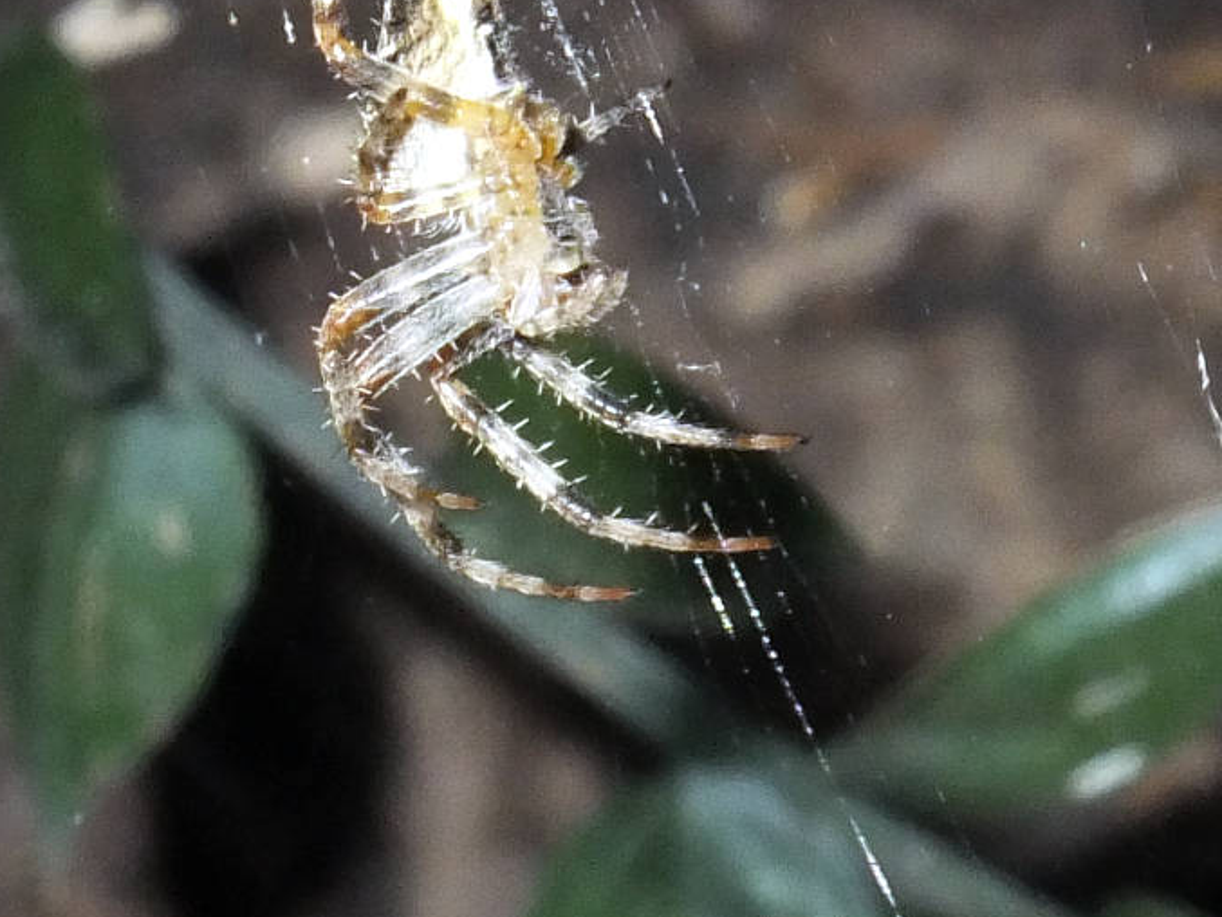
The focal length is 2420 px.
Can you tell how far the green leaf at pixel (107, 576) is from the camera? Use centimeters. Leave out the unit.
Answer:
9.2
